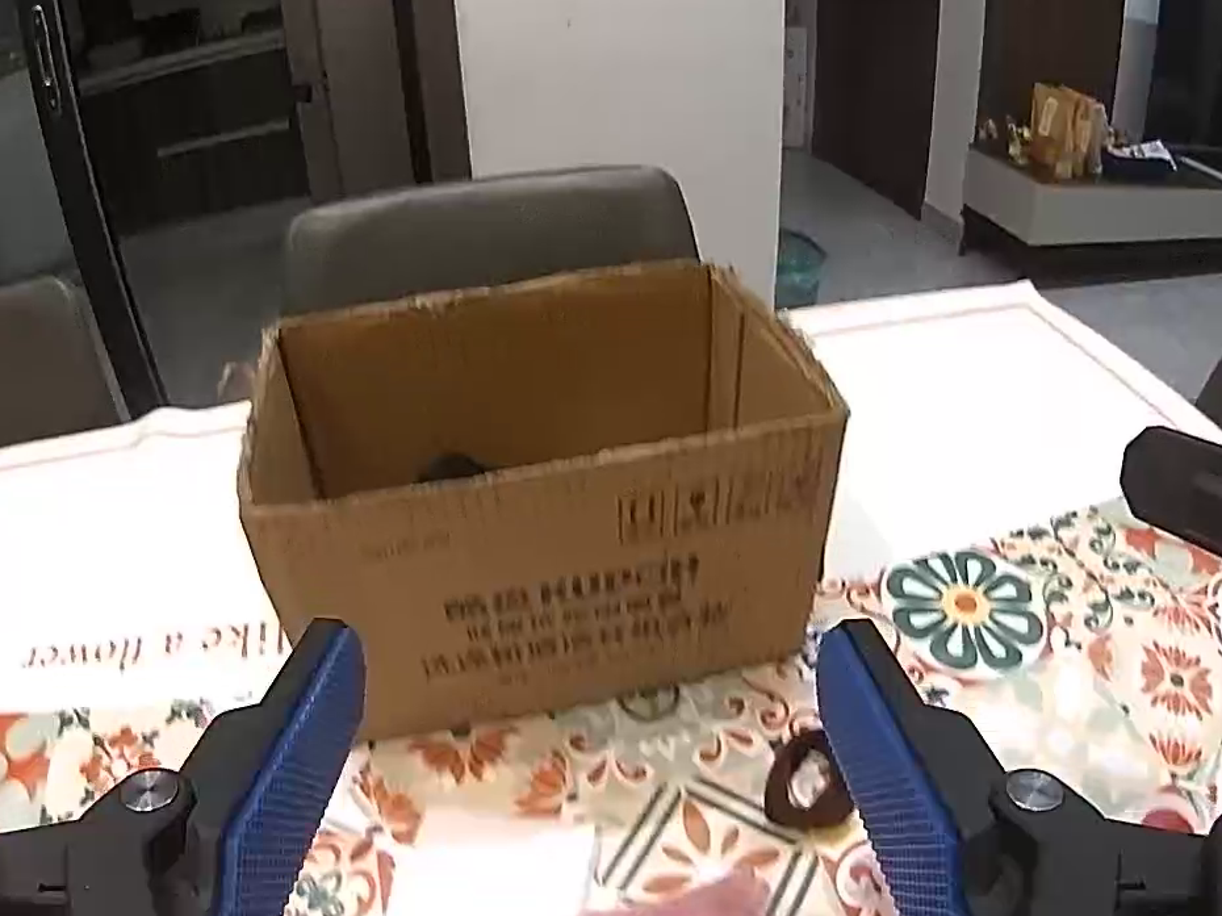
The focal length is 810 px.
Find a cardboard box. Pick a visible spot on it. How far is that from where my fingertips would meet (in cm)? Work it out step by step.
Where the fingertips would meet: pixel (588, 634), depth ≈ 13.1 cm
Cardboard box: pixel (595, 481), depth ≈ 28.2 cm
Ahead = object depth - fingertip depth = 28.2 - 13.1 = 15.1 cm
Right of the fingertips ≈ 0.2 cm
Down from the fingertips ≈ -1.5 cm
Total distance = √(ahead² + right² + down²) = √(15.1² + 0.2² + (-1.5)²) = 15.2 cm
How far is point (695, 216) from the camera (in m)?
1.506
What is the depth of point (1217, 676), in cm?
33.1
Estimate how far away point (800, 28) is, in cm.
324.3
